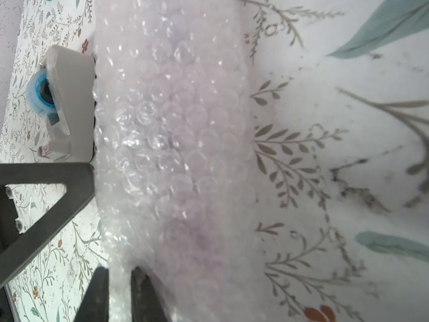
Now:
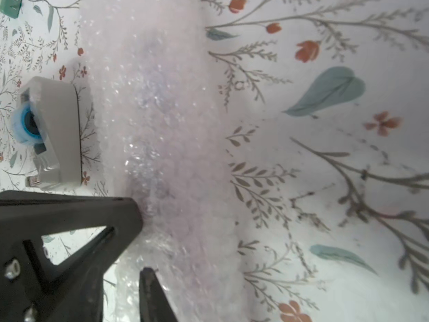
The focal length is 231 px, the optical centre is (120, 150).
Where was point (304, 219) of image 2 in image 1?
[350, 196]
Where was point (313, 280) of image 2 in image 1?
[358, 280]
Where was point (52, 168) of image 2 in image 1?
[62, 138]
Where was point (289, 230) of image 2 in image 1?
[327, 211]
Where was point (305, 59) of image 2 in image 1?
out of view
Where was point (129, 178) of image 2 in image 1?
moved
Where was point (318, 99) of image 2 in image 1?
[383, 30]
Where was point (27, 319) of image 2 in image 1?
out of view
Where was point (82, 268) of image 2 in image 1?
moved
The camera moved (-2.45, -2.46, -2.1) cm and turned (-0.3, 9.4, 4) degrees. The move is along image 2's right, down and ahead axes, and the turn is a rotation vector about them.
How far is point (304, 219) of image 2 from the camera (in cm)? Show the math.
Match in image 1: (350, 196)
Lens distortion: small, but non-square pixels can throw off triangulation
Depth ~ 12.7 cm
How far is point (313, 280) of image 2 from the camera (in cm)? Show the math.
Match in image 1: (358, 280)
Lens distortion: small, but non-square pixels can throw off triangulation
Depth ~ 12.3 cm
